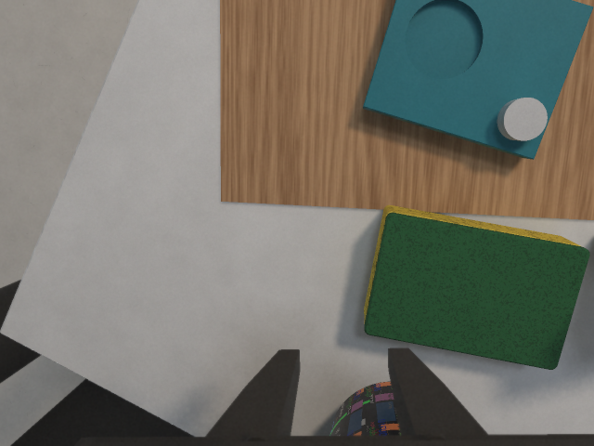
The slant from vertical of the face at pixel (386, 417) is 3 deg.
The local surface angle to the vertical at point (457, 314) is 90 deg.
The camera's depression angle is 77 deg.
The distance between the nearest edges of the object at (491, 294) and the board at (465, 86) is 40 millimeters.
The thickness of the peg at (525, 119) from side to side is 22 millimeters.
